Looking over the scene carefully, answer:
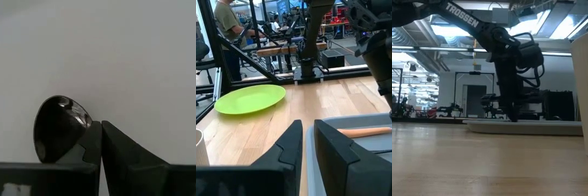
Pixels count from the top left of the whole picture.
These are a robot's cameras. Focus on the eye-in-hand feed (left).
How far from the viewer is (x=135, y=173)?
0.053 metres

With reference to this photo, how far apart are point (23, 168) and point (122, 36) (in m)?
0.121

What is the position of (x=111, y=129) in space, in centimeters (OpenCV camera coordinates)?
(0.7, 1.6, 9.3)

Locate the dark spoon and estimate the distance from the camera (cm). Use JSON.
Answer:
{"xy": [60, 129], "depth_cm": 12.9}

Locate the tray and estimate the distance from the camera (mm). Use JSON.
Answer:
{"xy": [168, 65], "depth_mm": 134}

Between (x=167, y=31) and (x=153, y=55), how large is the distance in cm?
2.2

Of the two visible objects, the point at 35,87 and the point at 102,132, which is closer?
the point at 102,132

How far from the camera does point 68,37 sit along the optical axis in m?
0.133

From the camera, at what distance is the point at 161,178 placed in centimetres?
3.9

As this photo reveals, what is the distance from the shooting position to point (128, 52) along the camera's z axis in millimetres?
133

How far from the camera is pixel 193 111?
13.1 centimetres

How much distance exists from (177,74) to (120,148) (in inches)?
3.42

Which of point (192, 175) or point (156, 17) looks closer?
point (192, 175)

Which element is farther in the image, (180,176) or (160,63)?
(160,63)

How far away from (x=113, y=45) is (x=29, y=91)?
0.073 metres

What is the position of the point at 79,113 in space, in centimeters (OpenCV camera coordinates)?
(-1.4, 1.2, 13.3)

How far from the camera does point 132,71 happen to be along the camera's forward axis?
132 mm

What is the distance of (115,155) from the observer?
0.235ft

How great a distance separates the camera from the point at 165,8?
0.141m
